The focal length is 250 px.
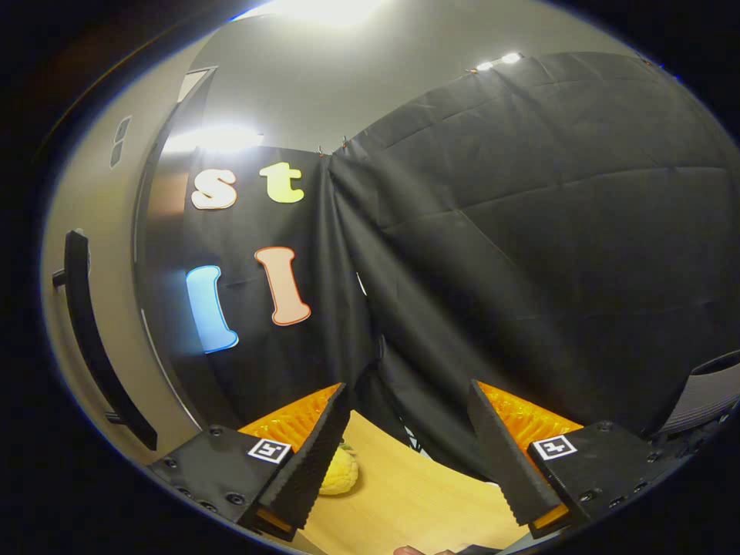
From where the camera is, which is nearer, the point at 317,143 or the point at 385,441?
the point at 385,441

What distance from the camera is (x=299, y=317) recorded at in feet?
2.786

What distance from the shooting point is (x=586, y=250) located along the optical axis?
389 mm

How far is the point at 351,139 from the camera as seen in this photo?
1.054 meters

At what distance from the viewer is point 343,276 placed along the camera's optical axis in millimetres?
1002

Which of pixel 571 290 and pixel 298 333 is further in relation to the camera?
pixel 298 333

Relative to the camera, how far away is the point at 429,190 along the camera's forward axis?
715 mm

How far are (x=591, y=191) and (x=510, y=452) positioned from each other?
0.631 m

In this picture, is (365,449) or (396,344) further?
(396,344)

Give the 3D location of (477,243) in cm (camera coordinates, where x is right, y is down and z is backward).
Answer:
(28.4, -10.6, -60.2)

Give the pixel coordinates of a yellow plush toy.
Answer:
[337, 472]

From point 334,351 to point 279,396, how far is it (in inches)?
11.82

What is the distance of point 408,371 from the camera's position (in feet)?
2.760

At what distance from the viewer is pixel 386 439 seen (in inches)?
23.10

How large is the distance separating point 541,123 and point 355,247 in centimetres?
83.8

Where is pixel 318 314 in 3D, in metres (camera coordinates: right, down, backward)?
(-0.199, 0.160, -0.915)

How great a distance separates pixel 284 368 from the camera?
744mm

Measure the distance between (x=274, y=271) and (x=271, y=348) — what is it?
30.1cm

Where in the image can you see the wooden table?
(413, 508)
